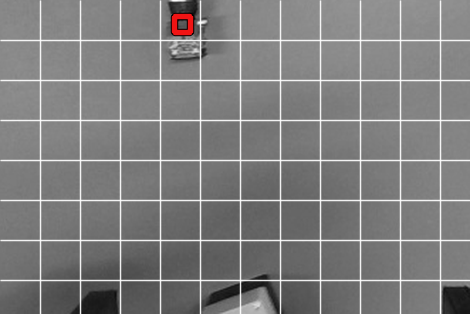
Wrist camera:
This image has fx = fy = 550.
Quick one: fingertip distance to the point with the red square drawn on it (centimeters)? 43.7 cm
